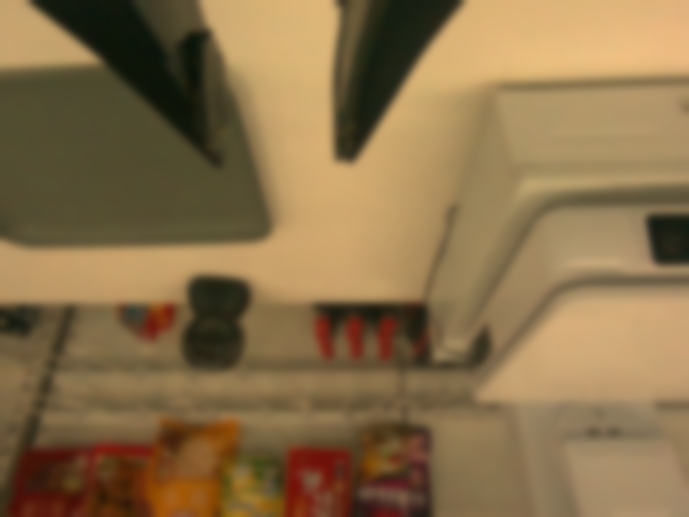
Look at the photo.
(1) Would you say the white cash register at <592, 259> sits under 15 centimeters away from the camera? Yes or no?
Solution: no
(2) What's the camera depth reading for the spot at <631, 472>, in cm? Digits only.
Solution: 54.5
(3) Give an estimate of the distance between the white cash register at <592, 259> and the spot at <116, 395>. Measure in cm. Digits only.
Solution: 113.1
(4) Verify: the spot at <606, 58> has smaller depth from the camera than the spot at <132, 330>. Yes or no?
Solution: yes
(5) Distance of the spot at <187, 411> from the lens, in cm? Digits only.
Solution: 108.3
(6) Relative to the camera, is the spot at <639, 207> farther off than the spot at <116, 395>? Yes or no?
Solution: no
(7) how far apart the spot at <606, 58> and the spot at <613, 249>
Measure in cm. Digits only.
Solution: 16.2
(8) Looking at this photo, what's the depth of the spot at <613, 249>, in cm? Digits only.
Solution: 30.8
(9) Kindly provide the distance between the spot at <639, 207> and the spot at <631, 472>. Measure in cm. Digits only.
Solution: 38.4
